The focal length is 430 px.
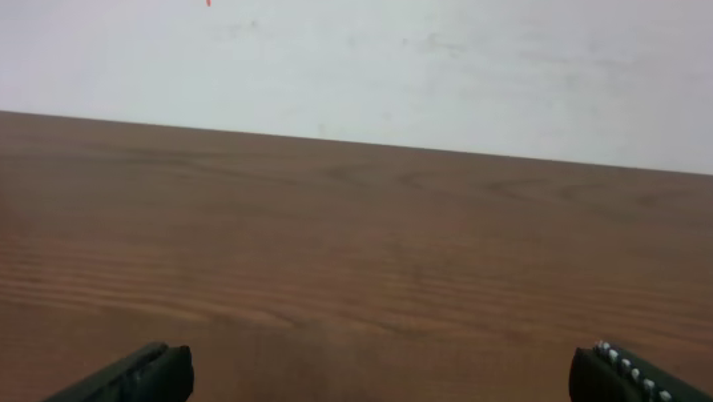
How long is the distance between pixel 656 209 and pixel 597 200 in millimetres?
71

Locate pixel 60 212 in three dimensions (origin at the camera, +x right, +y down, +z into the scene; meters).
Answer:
(-0.283, 0.011, 0.430)

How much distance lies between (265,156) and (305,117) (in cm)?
8.5

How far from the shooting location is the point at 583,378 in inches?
3.36

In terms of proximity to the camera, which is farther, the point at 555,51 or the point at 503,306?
the point at 555,51

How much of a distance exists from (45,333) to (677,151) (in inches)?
29.78

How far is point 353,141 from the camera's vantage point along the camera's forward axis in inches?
24.34

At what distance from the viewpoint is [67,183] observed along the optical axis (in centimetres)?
48.0

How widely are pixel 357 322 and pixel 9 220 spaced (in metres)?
0.339

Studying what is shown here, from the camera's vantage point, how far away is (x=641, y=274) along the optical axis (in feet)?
1.291

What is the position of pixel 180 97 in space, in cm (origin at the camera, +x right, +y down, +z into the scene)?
(-23.8, -13.9, 60.6)

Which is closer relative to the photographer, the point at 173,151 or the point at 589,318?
the point at 589,318

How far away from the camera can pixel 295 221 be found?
43.8 cm

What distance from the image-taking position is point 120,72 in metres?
0.594

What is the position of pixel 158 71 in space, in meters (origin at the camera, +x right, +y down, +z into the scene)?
(-0.259, -0.170, 0.590)

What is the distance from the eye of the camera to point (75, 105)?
2.041ft

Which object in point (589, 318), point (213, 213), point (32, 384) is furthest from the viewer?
point (213, 213)

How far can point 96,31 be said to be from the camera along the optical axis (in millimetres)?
570

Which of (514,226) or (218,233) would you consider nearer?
(218,233)

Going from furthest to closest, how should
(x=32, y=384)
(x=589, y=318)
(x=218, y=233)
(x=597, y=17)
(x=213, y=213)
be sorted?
(x=597, y=17), (x=213, y=213), (x=218, y=233), (x=589, y=318), (x=32, y=384)

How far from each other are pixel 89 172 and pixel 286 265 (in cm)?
28.2

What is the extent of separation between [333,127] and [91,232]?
0.320 m

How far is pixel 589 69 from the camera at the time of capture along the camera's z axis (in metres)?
0.549
